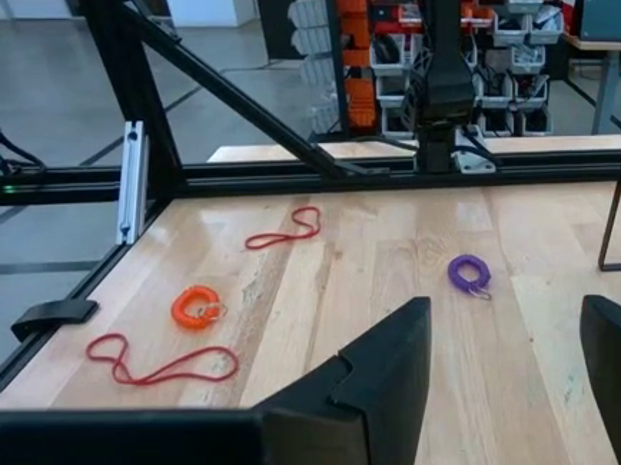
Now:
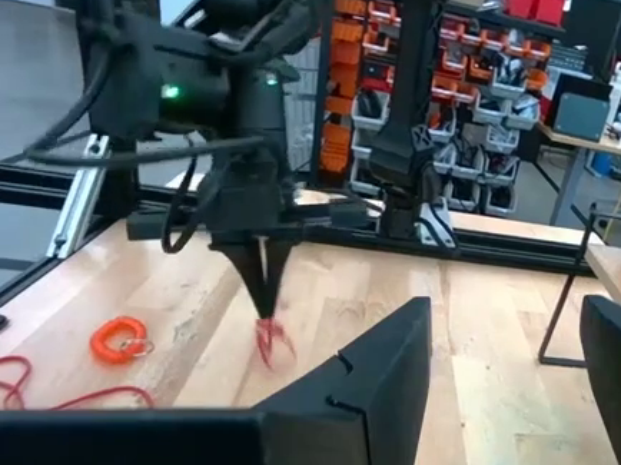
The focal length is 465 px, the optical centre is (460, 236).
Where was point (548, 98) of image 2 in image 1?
[570, 4]
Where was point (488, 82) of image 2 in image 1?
[504, 0]
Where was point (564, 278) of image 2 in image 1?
[613, 184]
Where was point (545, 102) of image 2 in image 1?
[568, 9]
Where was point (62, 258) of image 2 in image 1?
[130, 243]
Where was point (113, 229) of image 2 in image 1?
[169, 210]
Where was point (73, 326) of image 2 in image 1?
[154, 302]
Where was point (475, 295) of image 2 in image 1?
[524, 216]
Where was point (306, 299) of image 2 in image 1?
[359, 246]
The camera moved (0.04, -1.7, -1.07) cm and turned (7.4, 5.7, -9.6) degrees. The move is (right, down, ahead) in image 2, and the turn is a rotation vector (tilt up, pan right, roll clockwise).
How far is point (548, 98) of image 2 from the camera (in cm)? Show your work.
In image 1: (570, 4)
Lens distortion: small
Corrected for the turn = (570, 4) rotated by (-7.4, -5.7, 9.6) degrees = (547, 94)
Shift in y = 94 - 98 = -4 px, too small to triangulate
Estimated depth ~ 225.9 cm
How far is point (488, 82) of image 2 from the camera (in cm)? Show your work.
In image 1: (504, 0)
Lens distortion: small
Corrected for the turn = (504, 0) rotated by (-7.4, -5.7, 9.6) degrees = (488, 79)
Shift in y = 79 - 82 = -3 px, too small to triangulate
Estimated depth ~ 214.8 cm
